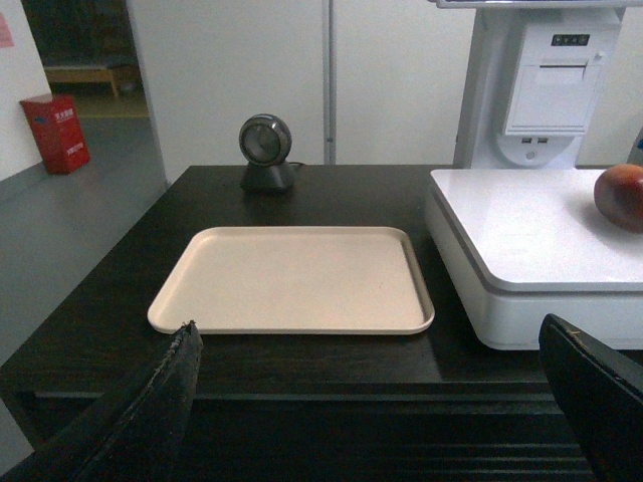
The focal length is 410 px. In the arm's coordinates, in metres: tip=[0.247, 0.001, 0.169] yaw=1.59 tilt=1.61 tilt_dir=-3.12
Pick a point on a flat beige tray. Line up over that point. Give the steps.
Flat beige tray: at (290, 278)
Going straight down, the gripper lands: below the picture
Error right in the picture ~ -0.054 m
Error up in the picture ~ 0.345 m
Picture right, in the arm's axes = (cos(yaw), sin(yaw)) = (cos(1.59), sin(1.59)) = (-0.019, 1.000)
Picture up, in the arm's axes = (-sin(yaw), cos(yaw)) = (-1.000, -0.019)
Move = error right * picture right + error up * picture up = -0.054 * (-0.019, 1.000) + 0.345 * (-1.000, -0.019) = (-0.344, -0.061) m
New position = tip + move = (0.247, 0.001) + (-0.344, -0.061) = (-0.097, -0.060) m
Distance to move = sqrt((-0.344)**2 + (-0.061)**2) = 0.349 m
Already lined up (within 0.02 m)? 0.349 >= 0.02, so no
